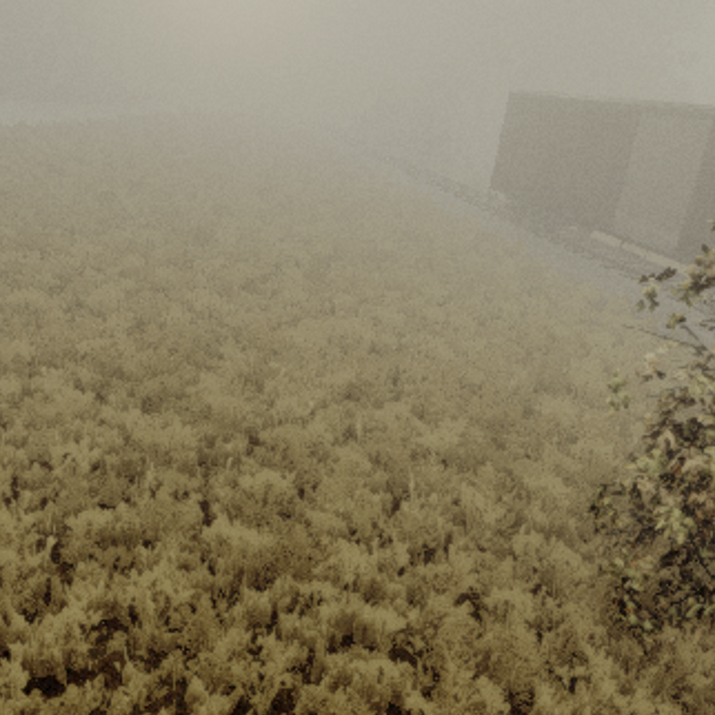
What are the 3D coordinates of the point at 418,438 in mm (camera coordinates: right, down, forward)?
(813, 1056, 9730)

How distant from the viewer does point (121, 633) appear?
20.3 ft

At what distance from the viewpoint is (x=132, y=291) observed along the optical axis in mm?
13544

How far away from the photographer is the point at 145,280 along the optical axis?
14.5m

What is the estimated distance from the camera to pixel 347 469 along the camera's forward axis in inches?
340

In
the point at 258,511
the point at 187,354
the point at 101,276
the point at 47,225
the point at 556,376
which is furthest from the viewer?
the point at 47,225

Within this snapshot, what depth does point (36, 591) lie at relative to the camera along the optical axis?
20.9ft

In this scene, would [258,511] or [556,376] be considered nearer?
[258,511]

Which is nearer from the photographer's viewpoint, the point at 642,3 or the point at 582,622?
the point at 582,622

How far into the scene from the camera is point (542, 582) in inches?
315

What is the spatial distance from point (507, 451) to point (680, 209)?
52.4 ft

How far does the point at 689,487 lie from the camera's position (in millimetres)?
7171

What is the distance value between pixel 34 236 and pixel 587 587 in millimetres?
13528

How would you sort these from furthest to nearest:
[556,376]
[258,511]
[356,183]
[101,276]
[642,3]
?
[642,3], [356,183], [101,276], [556,376], [258,511]

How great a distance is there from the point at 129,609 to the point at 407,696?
2569mm

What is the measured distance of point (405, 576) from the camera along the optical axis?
730 centimetres

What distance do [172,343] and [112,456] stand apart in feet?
10.3

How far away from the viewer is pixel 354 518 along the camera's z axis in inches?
298

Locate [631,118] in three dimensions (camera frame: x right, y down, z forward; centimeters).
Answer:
(777, -683, 1995)

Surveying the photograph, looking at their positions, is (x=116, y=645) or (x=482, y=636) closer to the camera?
(x=116, y=645)

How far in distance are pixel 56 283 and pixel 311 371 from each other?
5.88 meters

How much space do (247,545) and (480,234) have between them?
765 inches
